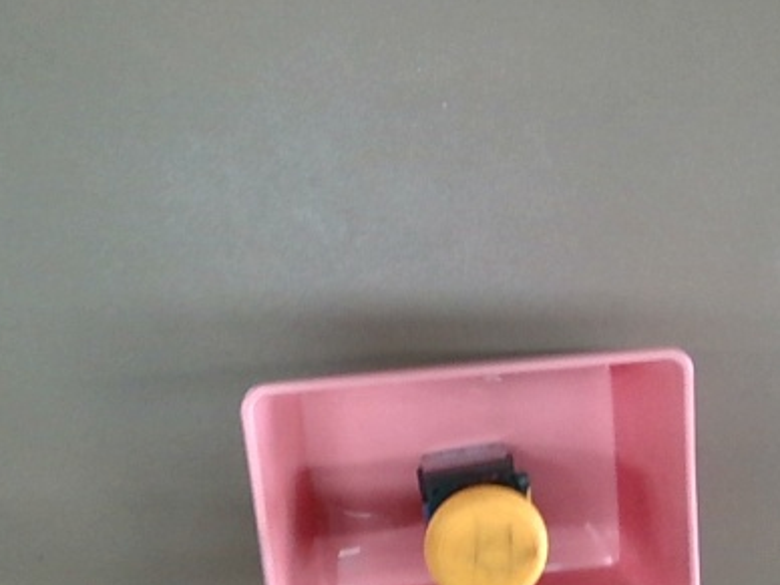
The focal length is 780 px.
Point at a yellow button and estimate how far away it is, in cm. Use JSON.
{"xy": [487, 535], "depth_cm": 24.0}
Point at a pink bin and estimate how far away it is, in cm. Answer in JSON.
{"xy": [596, 425], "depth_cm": 32.1}
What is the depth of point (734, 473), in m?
0.330
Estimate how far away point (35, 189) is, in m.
0.293
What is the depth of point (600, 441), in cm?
32.2
